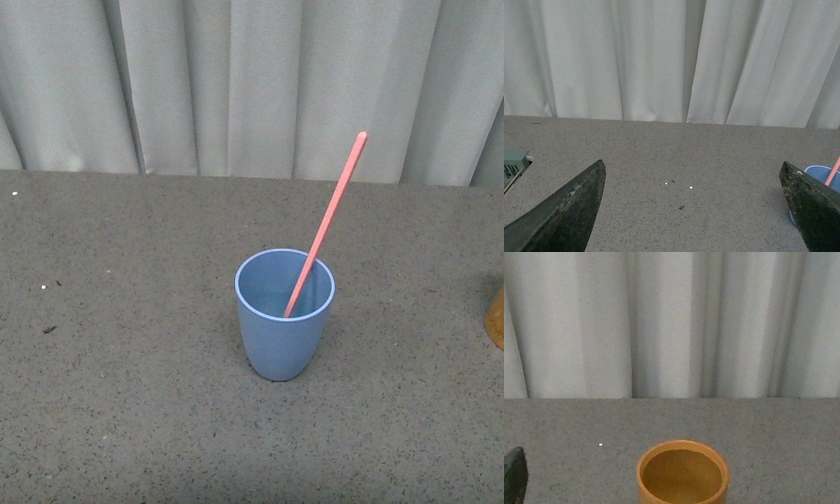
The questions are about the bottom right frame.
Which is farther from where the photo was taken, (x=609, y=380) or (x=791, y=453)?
(x=609, y=380)

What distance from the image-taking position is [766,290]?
610 millimetres

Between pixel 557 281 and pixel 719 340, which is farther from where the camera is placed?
pixel 719 340

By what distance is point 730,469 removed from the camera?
0.564m

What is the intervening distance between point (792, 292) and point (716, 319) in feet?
0.409

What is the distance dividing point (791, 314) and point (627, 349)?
271 millimetres

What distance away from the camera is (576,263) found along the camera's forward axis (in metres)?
0.552

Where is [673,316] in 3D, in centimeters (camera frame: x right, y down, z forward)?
(0.1, -9.4, 62.9)

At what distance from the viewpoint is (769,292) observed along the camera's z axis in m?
0.608

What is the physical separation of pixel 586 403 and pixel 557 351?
9.8 cm

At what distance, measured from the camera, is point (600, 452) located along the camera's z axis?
58.4 cm

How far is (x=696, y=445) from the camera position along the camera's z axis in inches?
16.17

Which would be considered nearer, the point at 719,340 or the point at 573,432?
the point at 573,432

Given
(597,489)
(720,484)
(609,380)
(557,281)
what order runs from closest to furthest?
(720,484) → (597,489) → (557,281) → (609,380)

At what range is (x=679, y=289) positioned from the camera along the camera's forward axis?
1.973 feet

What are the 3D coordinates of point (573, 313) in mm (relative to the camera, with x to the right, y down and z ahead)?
(-143, -95, 599)

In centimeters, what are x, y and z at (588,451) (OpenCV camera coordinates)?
(-11.8, 10.3, 58.5)

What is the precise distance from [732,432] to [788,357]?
183 millimetres

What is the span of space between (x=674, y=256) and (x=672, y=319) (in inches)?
3.86

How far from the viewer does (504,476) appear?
0.085 m

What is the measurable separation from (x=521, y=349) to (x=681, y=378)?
0.264 metres

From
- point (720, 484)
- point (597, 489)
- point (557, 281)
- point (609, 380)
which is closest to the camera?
point (720, 484)

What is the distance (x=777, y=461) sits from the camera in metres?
0.581
